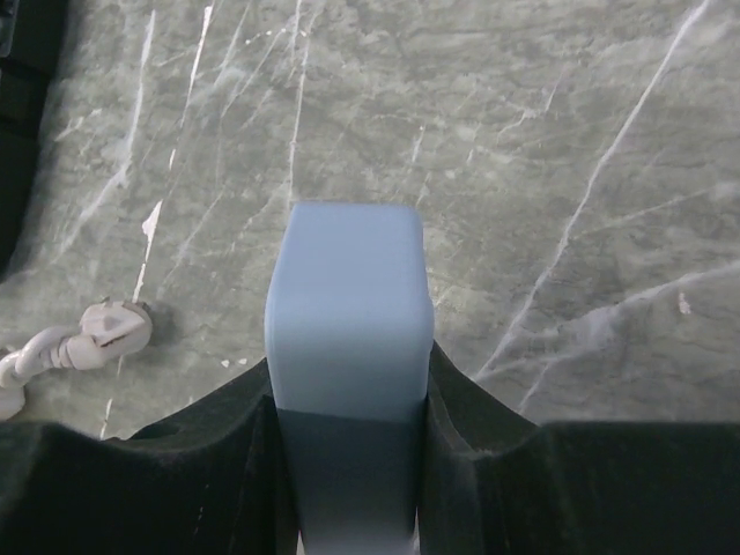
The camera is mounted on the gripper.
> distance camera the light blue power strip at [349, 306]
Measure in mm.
approximately 83 mm
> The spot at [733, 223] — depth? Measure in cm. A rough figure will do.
approximately 18 cm
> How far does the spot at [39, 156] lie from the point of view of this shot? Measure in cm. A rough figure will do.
approximately 32 cm
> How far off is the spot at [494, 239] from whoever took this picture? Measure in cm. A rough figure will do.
approximately 21 cm
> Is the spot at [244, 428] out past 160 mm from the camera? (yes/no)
no
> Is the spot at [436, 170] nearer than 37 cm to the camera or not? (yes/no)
yes
